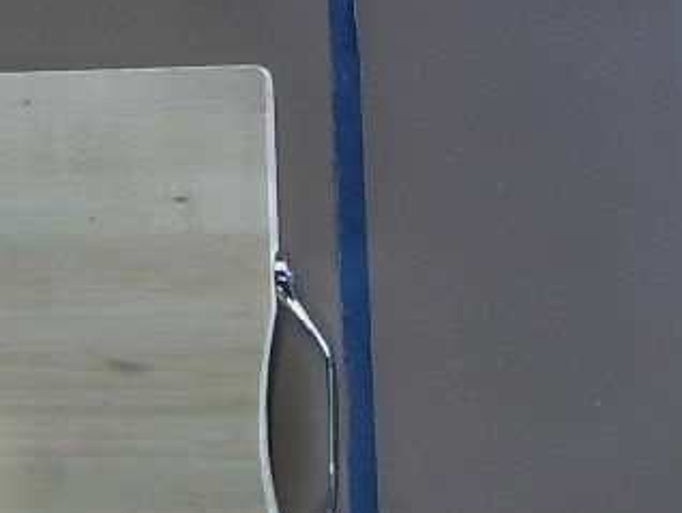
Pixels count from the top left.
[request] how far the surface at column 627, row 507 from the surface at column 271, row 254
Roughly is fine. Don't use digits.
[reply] Fifteen centimetres
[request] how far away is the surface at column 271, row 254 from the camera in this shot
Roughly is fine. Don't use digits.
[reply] Thirty-four centimetres
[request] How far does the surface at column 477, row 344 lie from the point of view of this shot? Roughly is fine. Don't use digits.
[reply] Thirty-four centimetres
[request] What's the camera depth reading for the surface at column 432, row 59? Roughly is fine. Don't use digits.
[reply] Thirty-three centimetres
